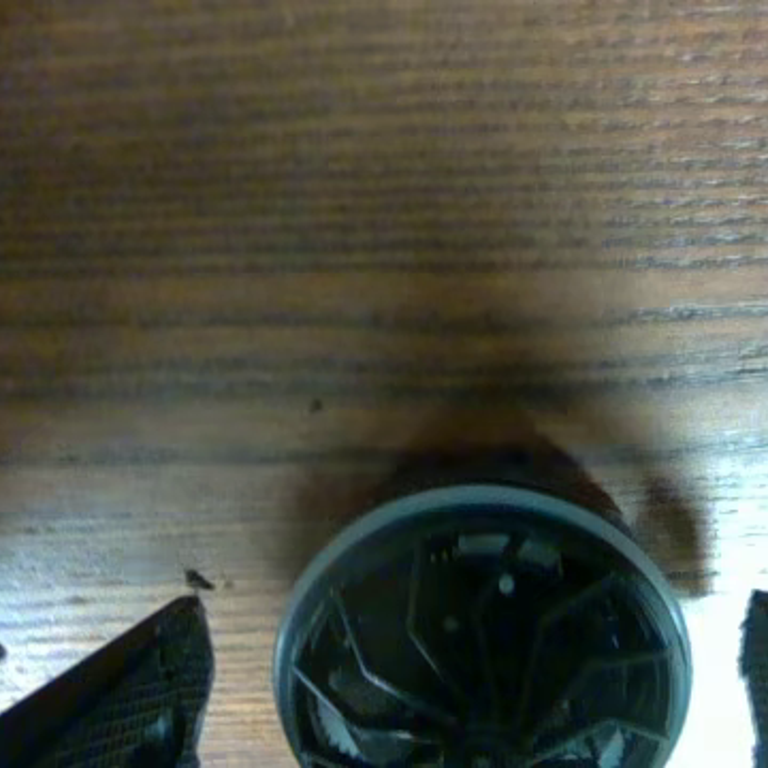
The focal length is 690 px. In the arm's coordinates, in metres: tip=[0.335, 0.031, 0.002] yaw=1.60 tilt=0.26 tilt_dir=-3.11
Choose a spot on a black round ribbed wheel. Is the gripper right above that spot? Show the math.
Black round ribbed wheel: at (481, 647)
Where the gripper would land: (457, 635)
Offset right in the picture ~ 0.003 m
Offset up in the picture ~ 0.004 m
Picture right, in the arm's axes = (cos(yaw), sin(yaw)) = (cos(1.60), sin(1.60)) = (-0.029, 1.000)
Picture up, in the arm's axes = (-sin(yaw), cos(yaw)) = (-1.000, -0.029)
Move = offset right * picture right + offset up * picture up = 0.003 * (-0.029, 1.000) + 0.004 * (-1.000, -0.029) = (-0.004, 0.003) m
New position = tip + move = (0.335, 0.031) + (-0.004, 0.003) = (0.331, 0.034) m
Distance to move = sqrt((-0.004)**2 + 0.003**2) = 0.005 m
Lined up (within 0.02 m)? 0.005 < 0.02, so yes
